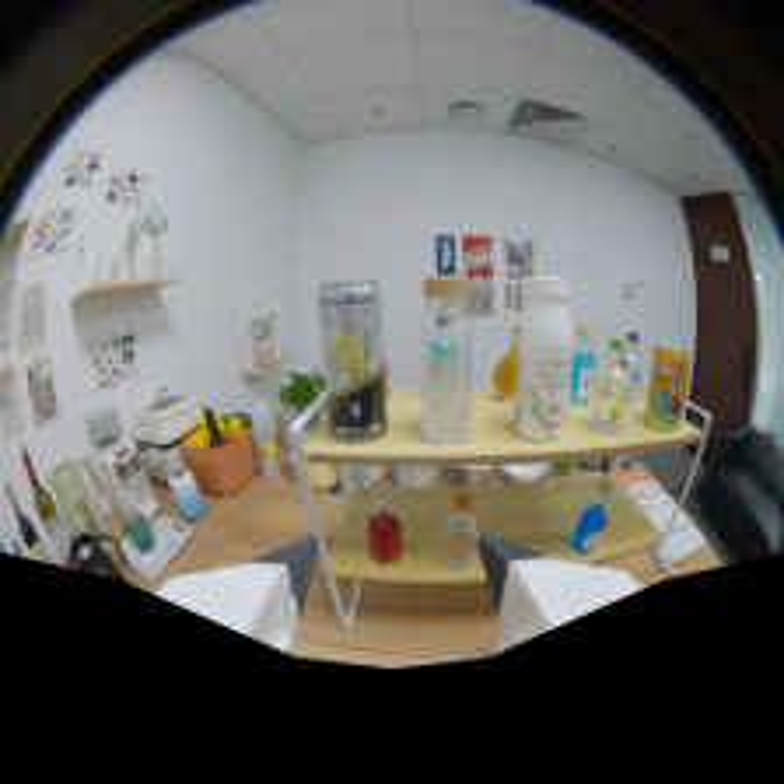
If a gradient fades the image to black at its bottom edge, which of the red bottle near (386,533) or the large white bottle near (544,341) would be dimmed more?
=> the red bottle
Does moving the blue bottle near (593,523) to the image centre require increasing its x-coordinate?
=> no
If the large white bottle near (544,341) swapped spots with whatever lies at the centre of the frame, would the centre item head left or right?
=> right
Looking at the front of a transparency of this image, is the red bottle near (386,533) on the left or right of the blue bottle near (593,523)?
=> left
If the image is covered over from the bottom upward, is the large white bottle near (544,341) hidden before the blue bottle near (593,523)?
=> no
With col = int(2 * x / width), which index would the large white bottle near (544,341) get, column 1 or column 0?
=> column 1
